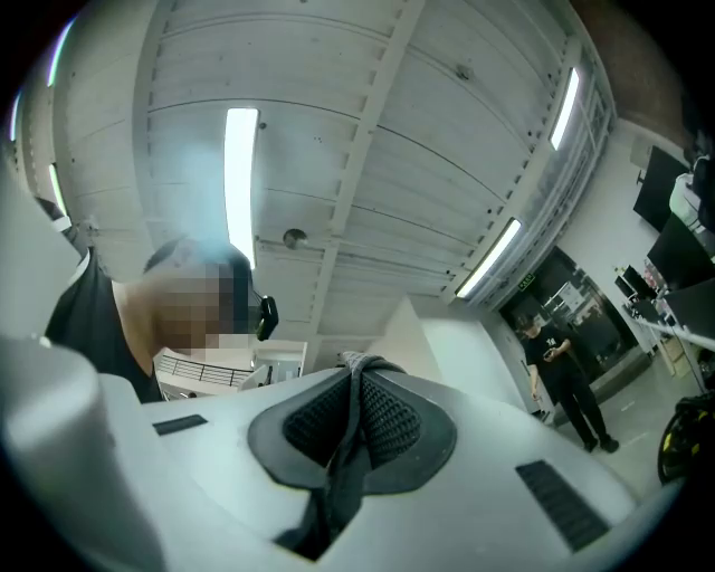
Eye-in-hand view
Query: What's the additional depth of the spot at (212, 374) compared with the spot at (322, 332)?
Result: 2.88 m
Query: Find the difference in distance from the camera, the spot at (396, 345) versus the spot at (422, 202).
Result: 1.04 m
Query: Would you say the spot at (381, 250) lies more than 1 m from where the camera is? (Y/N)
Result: Y
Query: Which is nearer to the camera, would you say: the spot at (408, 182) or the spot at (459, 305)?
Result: the spot at (408, 182)
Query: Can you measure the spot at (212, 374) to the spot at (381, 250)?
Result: 8.86 m
